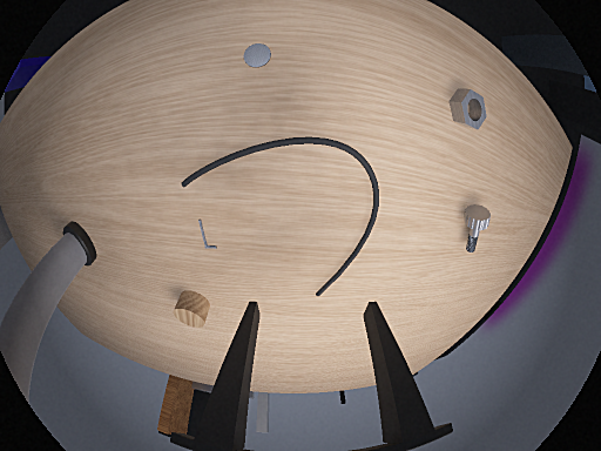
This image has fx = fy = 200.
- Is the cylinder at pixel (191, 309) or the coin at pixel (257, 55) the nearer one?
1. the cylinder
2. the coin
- 2.
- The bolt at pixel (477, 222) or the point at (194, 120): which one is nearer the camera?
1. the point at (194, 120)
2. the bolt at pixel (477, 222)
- 1.
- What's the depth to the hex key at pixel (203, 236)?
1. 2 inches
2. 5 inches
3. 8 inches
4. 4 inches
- 3.
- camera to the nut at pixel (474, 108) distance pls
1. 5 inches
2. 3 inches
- 1.
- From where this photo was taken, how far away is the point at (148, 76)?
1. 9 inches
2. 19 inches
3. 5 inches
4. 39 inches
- 3.
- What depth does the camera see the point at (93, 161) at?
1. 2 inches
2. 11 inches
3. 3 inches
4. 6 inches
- 4.
